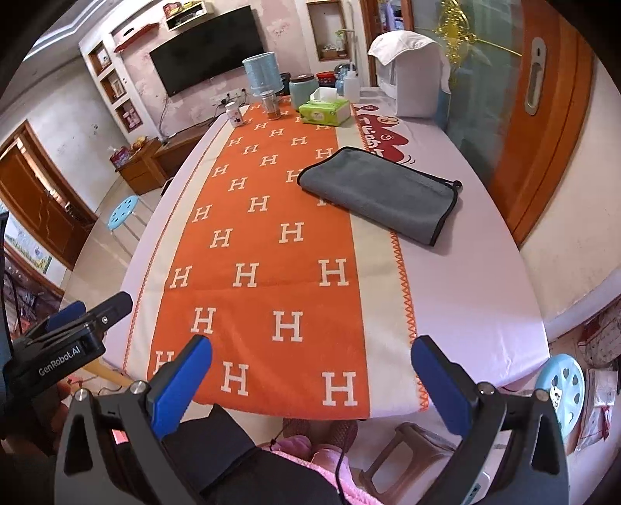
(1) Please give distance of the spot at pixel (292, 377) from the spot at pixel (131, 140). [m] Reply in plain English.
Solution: 3.176 meters or so.
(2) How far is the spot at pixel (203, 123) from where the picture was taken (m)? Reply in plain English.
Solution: Somewhere near 2.013 meters.
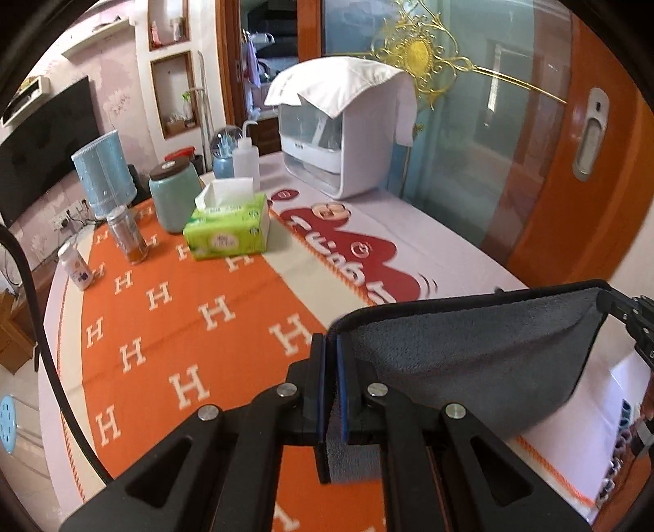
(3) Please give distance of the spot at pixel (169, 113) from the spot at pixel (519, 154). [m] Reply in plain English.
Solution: 1.929 meters or so.
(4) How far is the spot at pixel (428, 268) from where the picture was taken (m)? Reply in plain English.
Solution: Somewhere near 0.381 meters.
